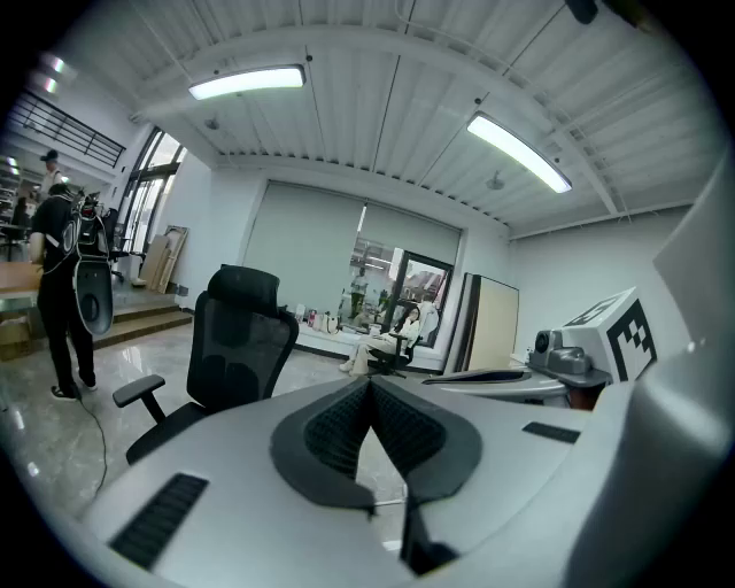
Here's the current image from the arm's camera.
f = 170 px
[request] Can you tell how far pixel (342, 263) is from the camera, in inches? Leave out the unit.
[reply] 106.6
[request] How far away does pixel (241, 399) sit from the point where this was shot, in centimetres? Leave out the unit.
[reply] 60.7
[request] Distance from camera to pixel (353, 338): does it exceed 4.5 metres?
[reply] no
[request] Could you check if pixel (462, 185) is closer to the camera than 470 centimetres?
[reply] yes
